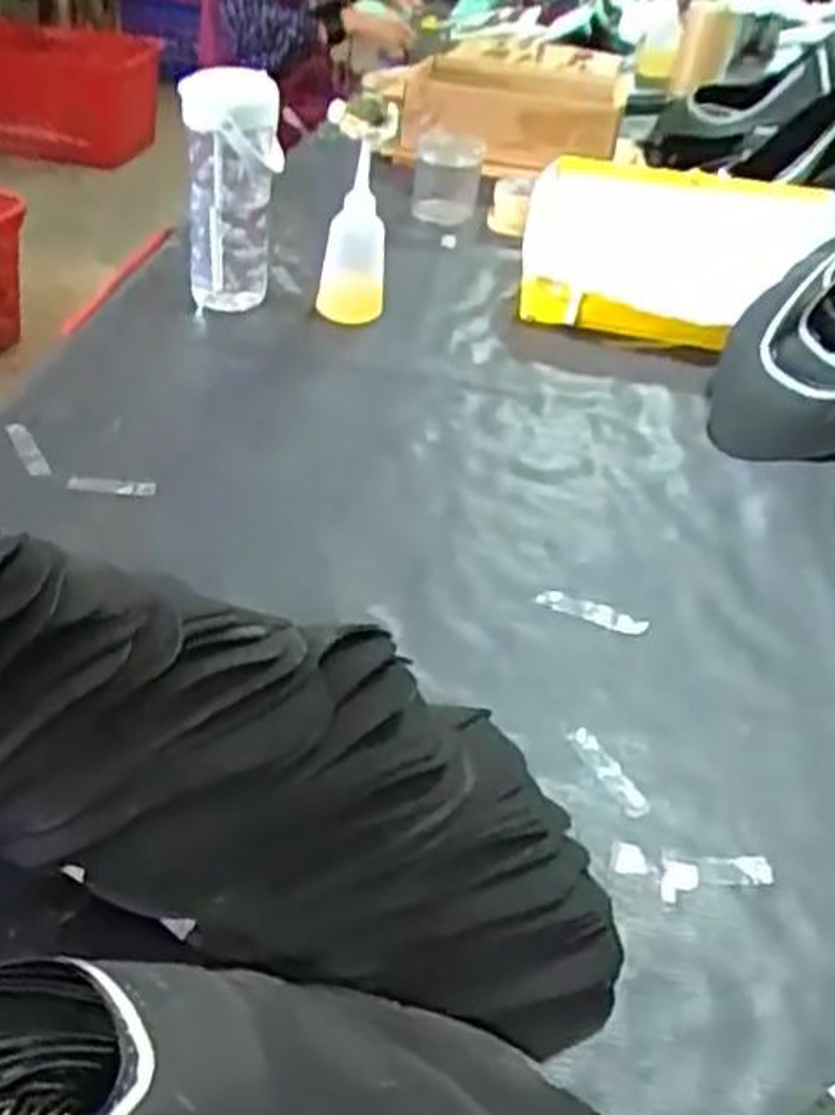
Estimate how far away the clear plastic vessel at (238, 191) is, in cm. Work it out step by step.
Edges: (227, 67), (243, 313)
Real span ≈ 23.9 cm
Apparent span = sqrt((243 - 227)^2 + (313 - 67)^2) = 247 px
Focal length ≈ 1040 px
Distance = focal length * real span / apparent span = 1040 * 23.9 / 247 = 100.6 cm
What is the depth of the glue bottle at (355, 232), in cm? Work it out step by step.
Edges: (368, 141), (335, 323)
Real span ≈ 18.3 cm
Apparent span = sqrt((368 - 335)^2 + (323 - 141)^2) = 185 px
Distance = focal length * real span / apparent span = 1040 * 18.3 / 185 = 102.9 cm
